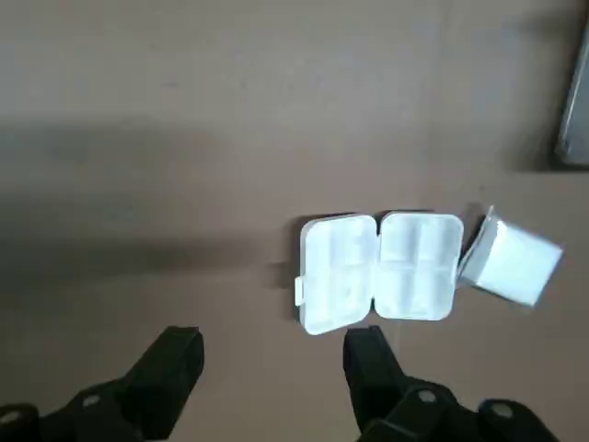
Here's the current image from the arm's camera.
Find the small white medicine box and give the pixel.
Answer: [420, 267]
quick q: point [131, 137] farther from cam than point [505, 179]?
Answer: No
